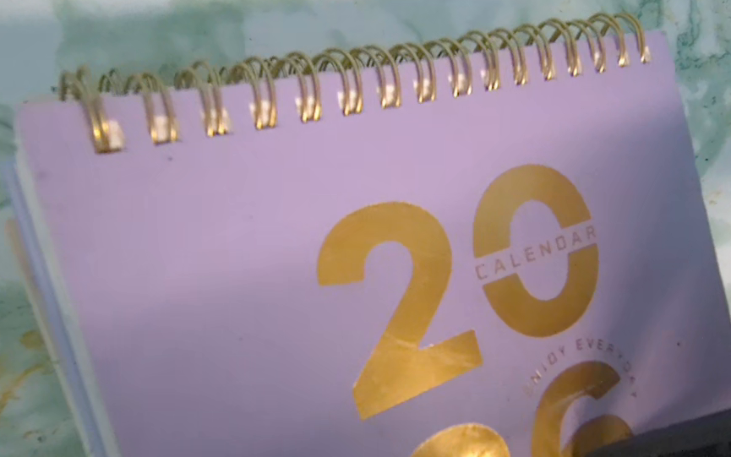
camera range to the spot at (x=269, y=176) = 10.3 centimetres
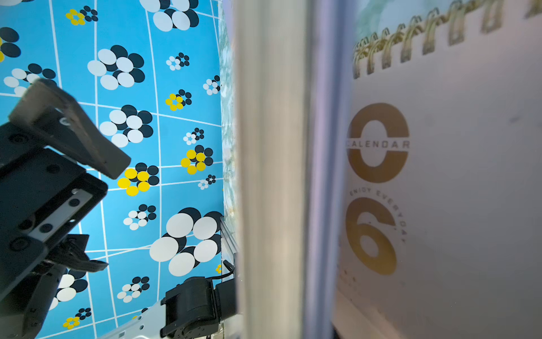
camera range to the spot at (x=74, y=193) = 14.6 centimetres
